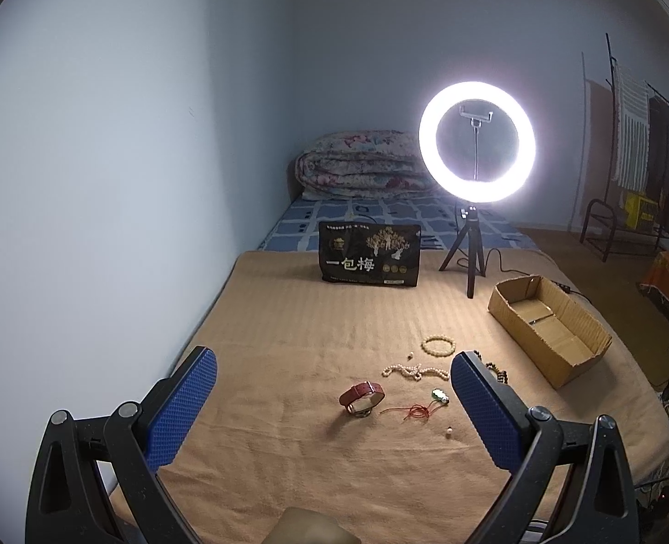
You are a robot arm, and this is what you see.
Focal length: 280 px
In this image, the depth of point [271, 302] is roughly 24.3 in.
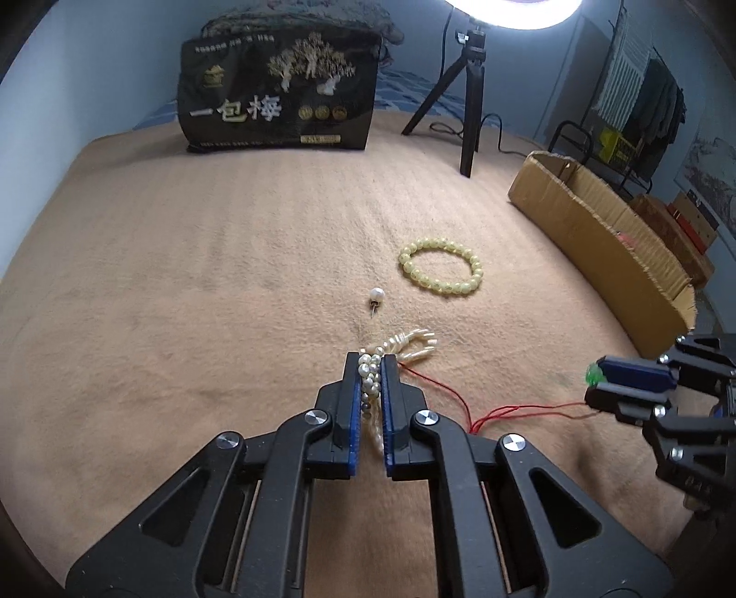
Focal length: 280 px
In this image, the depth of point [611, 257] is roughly 7.4 in.
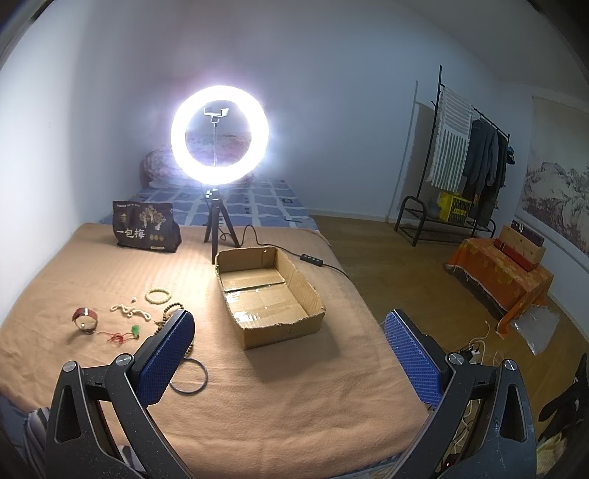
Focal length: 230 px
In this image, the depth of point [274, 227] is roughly 33.9 in.
